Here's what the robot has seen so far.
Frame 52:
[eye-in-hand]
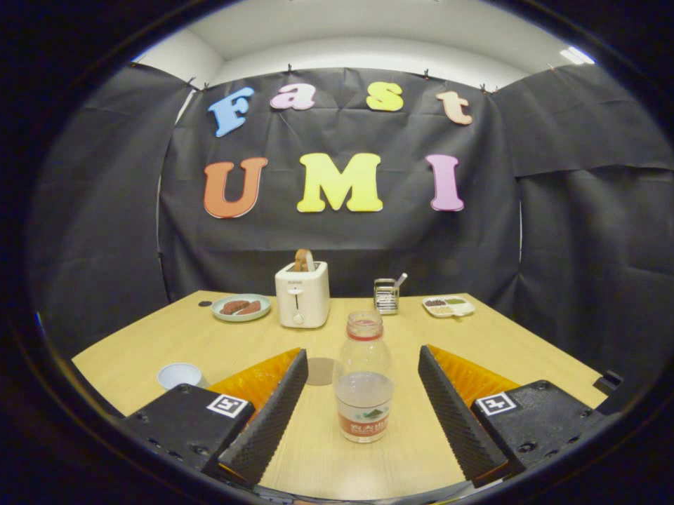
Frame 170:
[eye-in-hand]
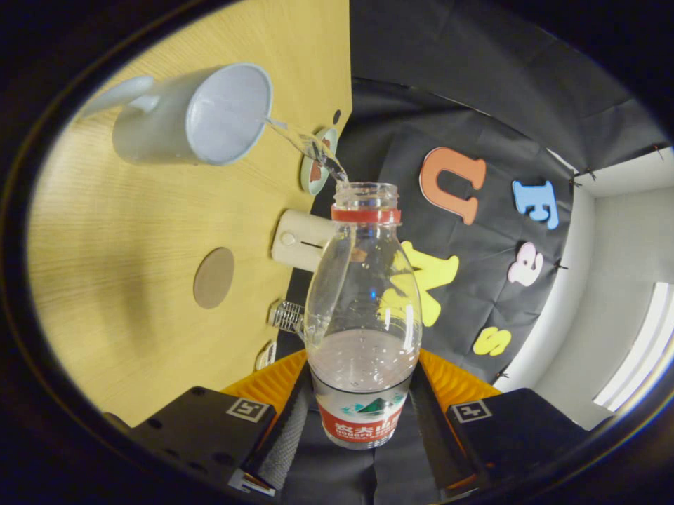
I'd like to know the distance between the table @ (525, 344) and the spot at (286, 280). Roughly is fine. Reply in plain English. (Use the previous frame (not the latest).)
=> Approximately 62cm.
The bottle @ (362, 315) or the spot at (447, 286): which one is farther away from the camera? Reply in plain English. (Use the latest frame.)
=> The spot at (447, 286), I'd say.
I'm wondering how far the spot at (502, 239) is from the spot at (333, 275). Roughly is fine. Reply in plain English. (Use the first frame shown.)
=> Best guess: 82cm.
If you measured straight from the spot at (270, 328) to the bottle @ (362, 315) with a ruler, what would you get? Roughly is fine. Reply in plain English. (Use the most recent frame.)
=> 64cm
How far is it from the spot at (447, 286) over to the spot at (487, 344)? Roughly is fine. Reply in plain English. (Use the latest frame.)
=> Around 53cm.
